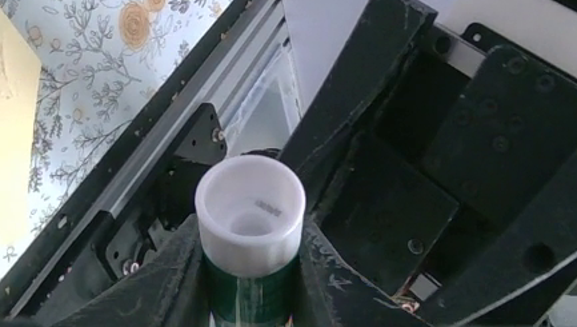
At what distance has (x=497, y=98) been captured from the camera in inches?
7.21

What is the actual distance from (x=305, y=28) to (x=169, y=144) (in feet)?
0.988

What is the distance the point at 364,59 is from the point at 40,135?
11.08 inches

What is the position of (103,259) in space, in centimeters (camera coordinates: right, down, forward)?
(-15.0, 7.7, 45.7)

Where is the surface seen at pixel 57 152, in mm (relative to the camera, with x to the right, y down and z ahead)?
(-167, -8, 406)

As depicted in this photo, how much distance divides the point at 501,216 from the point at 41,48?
322 millimetres

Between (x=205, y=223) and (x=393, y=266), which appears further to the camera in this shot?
(x=393, y=266)

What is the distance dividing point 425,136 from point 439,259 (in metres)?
0.043

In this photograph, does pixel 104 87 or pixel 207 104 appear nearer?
pixel 104 87

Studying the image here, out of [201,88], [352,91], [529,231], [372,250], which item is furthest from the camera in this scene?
[201,88]

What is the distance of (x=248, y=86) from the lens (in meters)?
0.669

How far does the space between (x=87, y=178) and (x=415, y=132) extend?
12.31 inches

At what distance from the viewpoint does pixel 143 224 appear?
0.495 m

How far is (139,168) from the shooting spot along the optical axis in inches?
19.37

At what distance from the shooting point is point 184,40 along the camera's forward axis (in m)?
0.538

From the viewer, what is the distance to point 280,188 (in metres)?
0.106

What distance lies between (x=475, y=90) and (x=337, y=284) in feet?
0.370

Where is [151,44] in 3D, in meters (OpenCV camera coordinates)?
(-0.120, -0.104, 0.493)

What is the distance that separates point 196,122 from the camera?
0.554 m

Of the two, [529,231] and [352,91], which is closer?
[529,231]

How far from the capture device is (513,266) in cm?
16.0

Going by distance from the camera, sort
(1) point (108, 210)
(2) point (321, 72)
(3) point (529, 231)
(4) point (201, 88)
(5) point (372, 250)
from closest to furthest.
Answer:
(3) point (529, 231) → (5) point (372, 250) → (1) point (108, 210) → (4) point (201, 88) → (2) point (321, 72)

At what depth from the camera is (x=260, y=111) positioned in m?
0.701
